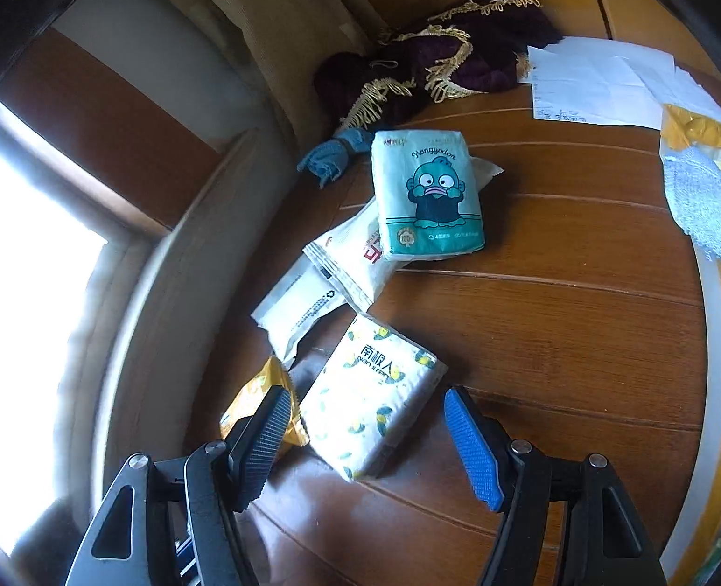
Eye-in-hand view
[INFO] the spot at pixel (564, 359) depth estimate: 0.11 meters
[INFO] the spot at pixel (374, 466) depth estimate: 0.12 meters
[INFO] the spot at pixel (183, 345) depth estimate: 0.25 meters
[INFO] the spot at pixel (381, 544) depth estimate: 0.11 meters
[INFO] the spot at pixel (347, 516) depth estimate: 0.12 meters
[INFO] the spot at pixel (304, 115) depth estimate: 0.30 meters
